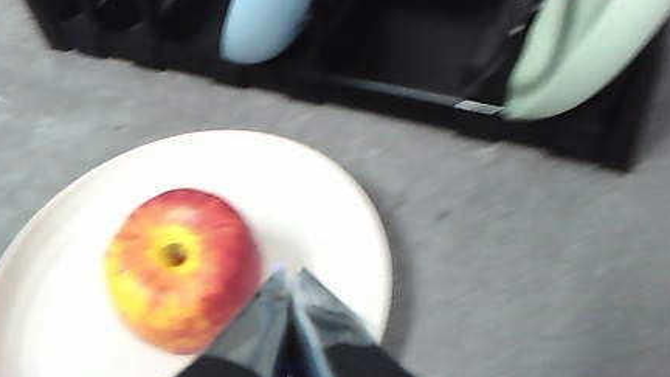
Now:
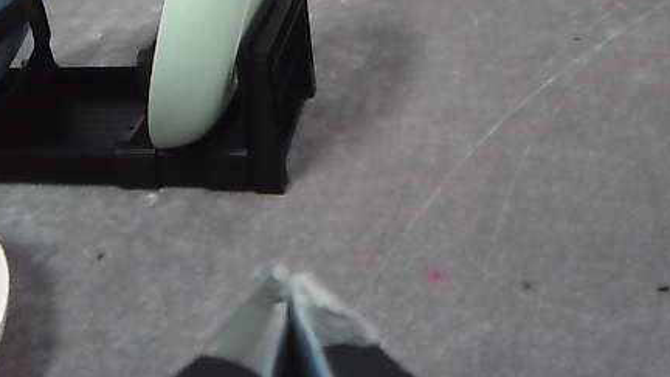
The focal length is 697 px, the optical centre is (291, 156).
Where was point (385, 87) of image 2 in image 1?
out of view
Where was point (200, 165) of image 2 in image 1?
[546, 133]
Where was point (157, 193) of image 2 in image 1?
[494, 147]
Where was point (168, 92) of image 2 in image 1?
[557, 100]
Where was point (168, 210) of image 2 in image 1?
[506, 172]
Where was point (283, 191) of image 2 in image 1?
[630, 170]
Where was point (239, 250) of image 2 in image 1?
[584, 239]
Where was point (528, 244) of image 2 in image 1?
out of view
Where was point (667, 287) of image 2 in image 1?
out of view
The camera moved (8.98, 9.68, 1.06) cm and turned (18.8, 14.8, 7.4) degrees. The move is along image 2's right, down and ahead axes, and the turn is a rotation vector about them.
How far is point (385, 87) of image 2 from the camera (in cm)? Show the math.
Same point in image 1: out of view, so can't triangulate
Depth by eye ≈ 45.1 cm
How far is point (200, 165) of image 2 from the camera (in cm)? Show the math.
Same point in image 1: (546, 133)
Lens distortion: small
Without the rotation = (546, 133) rotated by (-18.8, -14.8, -7.4) degrees = (370, 342)
Shift in y = 342 - 165 = 177 px
Pixels from centre = 342 - 156 = 186 px
Depth = (focal length · move down - pixels from centre · move ahead) / shift = (697 · 9.68 - 186 · 1.06) / 177 = (6746.96 - 197.16) / 177 = 6549.8 / 177 = 37.0 cm
